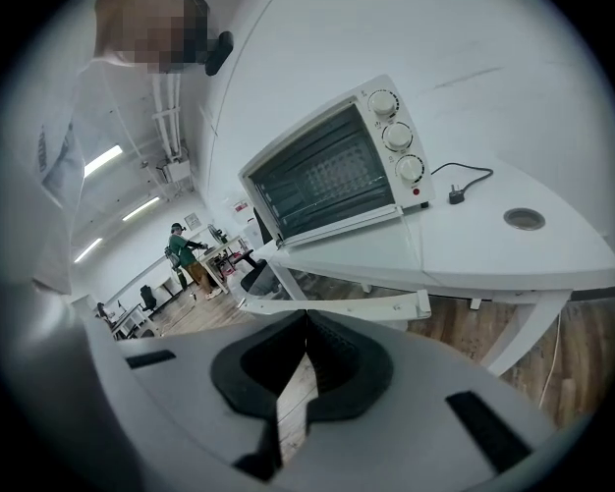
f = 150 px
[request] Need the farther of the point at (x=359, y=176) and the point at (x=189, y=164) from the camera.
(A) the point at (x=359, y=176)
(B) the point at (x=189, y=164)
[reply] (B)
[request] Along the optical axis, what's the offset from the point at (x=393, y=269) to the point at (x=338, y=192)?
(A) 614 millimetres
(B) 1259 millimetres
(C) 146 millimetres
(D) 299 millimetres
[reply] (C)
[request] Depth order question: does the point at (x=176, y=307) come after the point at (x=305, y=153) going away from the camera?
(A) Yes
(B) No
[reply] (A)
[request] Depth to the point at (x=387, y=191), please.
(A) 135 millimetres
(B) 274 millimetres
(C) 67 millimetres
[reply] (B)
